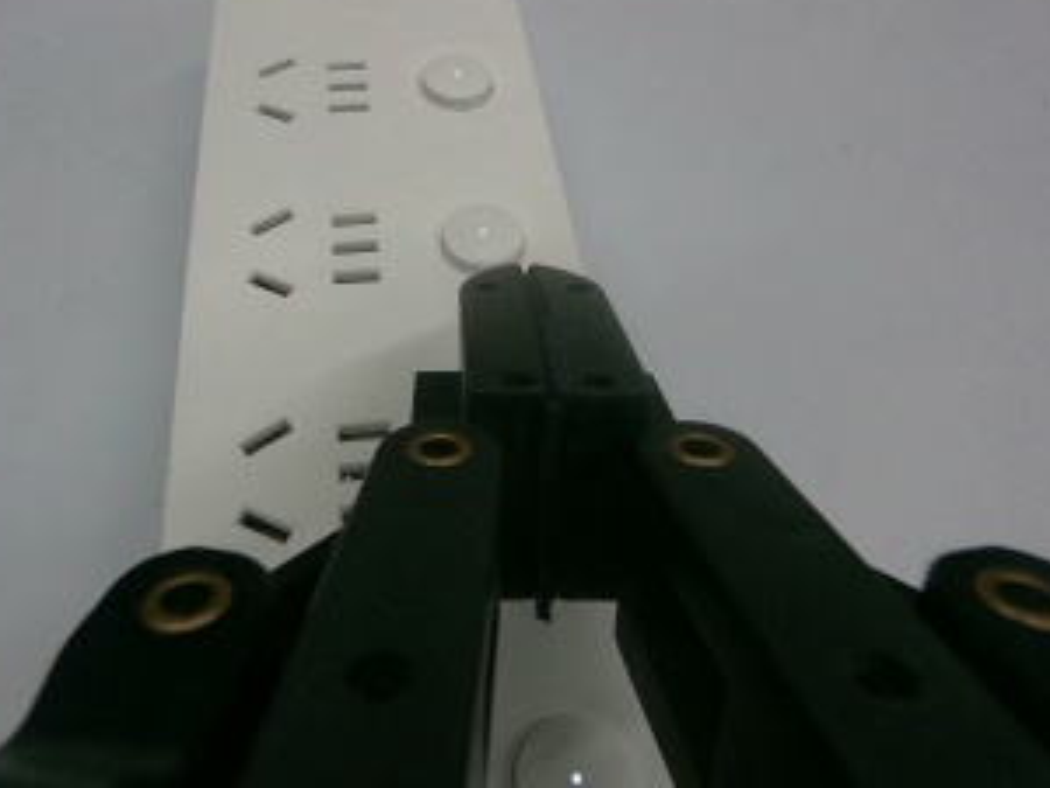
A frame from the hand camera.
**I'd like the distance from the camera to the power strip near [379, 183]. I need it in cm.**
Looks like 13.9 centimeters.

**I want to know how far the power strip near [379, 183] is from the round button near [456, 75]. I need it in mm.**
The distance is about 32 millimeters.

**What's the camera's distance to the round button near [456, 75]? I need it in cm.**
Around 15.3 centimeters.

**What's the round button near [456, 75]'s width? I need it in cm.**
I'd say 1.4 centimeters.

